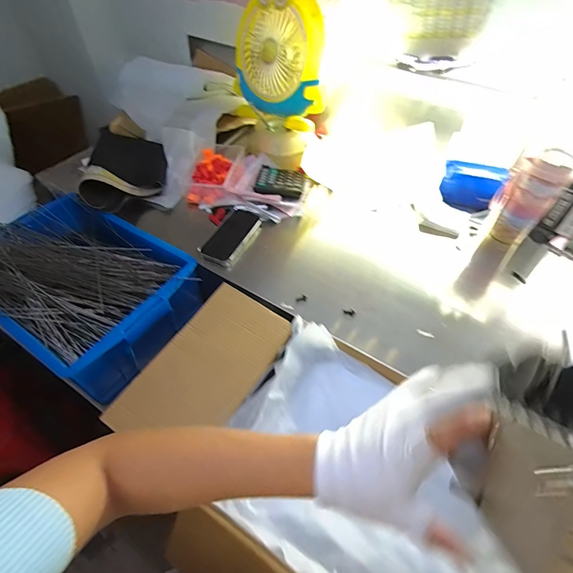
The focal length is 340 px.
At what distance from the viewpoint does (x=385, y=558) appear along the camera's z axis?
0.430 m

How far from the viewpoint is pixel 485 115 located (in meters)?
0.775

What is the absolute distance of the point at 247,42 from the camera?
0.828 metres

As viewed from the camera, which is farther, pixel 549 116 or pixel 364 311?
pixel 549 116

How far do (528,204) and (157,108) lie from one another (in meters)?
0.984

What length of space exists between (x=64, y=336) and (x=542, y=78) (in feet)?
3.419

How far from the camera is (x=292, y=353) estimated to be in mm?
544

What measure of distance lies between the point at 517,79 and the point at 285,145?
50.8cm

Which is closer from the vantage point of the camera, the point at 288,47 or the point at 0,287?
the point at 0,287

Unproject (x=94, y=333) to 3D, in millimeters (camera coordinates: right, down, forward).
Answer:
(-350, 85, 628)

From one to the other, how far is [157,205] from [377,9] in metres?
0.668

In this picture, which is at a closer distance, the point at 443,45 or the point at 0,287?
the point at 0,287

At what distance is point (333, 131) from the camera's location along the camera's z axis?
1.023 m

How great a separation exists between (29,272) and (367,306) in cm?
60.2

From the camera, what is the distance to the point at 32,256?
62.1 cm

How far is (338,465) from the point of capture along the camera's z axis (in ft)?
0.932

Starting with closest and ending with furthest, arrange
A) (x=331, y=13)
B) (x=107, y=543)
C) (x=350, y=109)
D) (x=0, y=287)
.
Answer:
1. (x=107, y=543)
2. (x=0, y=287)
3. (x=331, y=13)
4. (x=350, y=109)

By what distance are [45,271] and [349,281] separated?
54.8 centimetres

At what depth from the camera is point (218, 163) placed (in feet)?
2.714

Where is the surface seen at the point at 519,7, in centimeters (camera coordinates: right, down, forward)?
(44.3, -53.0, 65.5)

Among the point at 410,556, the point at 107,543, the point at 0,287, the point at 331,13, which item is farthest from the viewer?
the point at 331,13

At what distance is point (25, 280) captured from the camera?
606mm

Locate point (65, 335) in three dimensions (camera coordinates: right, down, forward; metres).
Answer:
(-0.392, 0.087, 0.612)
